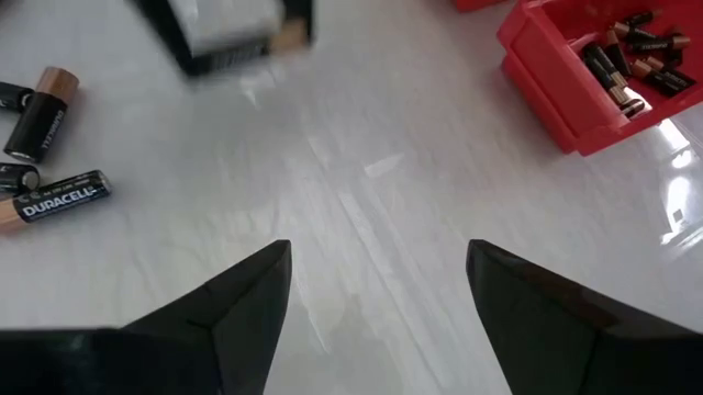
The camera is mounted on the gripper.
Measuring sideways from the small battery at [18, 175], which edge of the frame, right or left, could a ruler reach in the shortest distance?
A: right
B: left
B
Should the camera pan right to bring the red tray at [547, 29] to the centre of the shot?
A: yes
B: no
A
